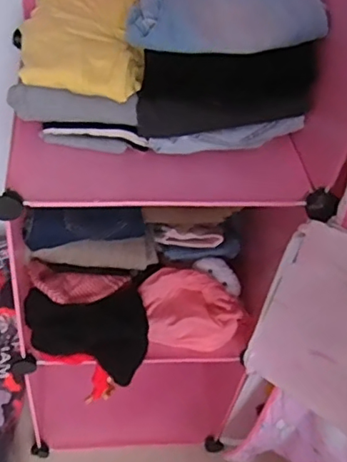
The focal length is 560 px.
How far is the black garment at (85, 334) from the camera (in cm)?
88.5
